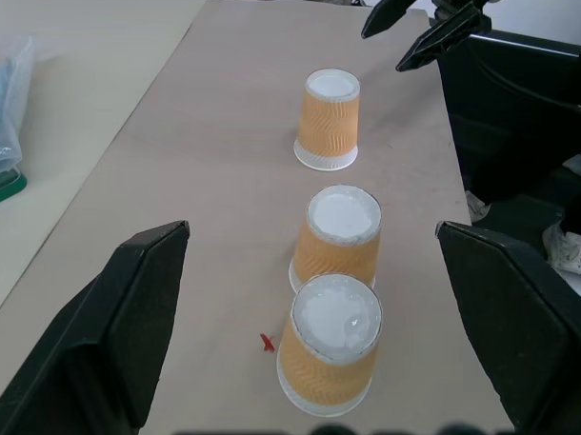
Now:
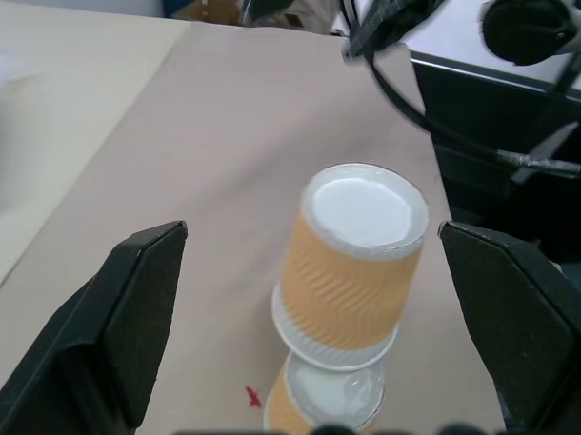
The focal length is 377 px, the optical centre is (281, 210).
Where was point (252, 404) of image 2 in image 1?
[266, 348]
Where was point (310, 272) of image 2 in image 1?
moved
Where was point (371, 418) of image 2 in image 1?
[367, 350]
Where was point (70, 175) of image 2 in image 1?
[99, 147]
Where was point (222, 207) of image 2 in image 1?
[239, 175]
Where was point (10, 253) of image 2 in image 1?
[48, 217]
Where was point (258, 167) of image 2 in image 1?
[274, 136]
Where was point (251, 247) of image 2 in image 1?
[267, 211]
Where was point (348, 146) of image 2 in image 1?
[362, 115]
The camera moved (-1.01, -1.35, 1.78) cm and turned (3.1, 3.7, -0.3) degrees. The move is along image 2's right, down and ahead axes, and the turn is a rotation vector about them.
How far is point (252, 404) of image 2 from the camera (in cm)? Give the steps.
In image 1: (266, 348)
Lens distortion: small
Corrected for the turn = (266, 348) rotated by (-3.1, -3.7, 0.3) degrees = (240, 372)
Parallax in y = 372 − 404 = -32 px
Pixels from centre = 372 − 210 = 162 px
Depth = (focal length × move down − pixels from centre × move ahead) / parallax = (377 × (-1.35) − 162 × 1.78) / (-32) = (-508.95 − 288.36) / (-32) = -797.31 / (-32) = 24.9 cm
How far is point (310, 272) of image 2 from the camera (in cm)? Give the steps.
In image 1: it moved, so can't triangulate
Estimated depth ≈ 15.8 cm
